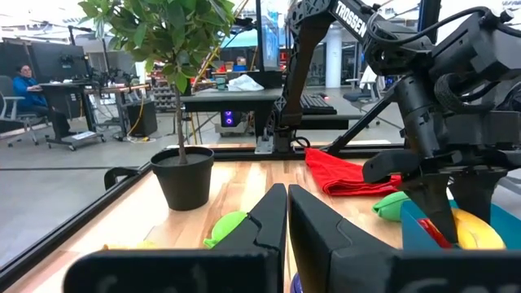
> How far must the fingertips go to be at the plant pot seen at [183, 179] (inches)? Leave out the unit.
16.2
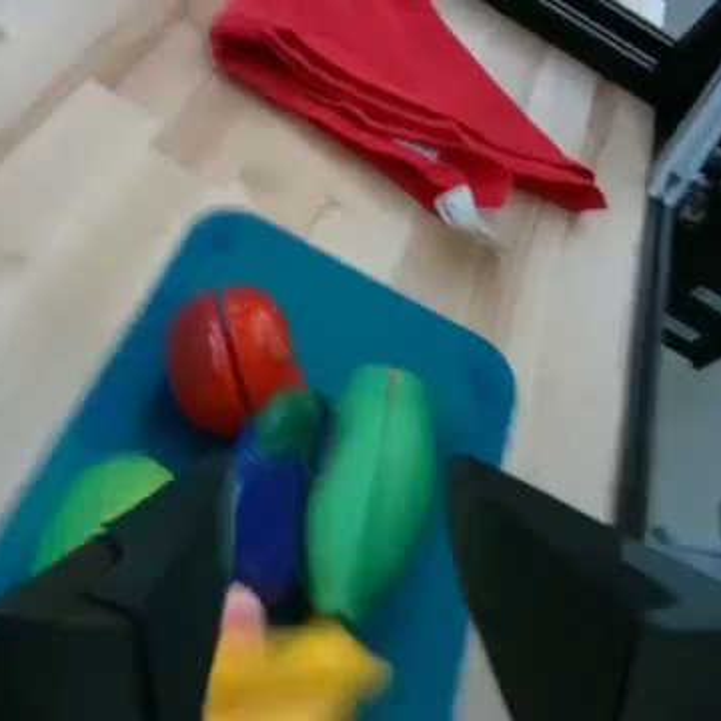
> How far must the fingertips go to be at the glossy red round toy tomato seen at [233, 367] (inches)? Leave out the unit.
4.5
